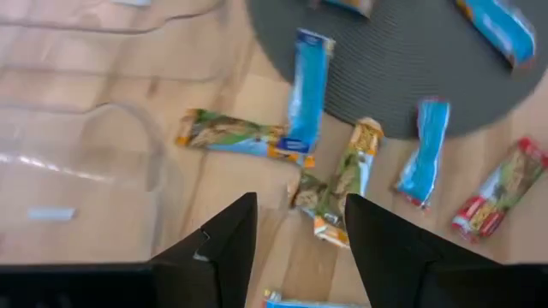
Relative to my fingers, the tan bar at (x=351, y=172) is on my right.
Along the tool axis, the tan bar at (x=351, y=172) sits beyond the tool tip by 131 mm.
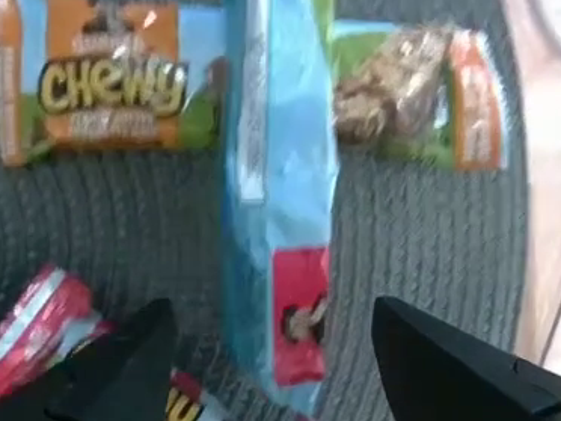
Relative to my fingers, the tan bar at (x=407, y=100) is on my right.
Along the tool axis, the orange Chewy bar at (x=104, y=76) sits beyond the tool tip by 23 mm.
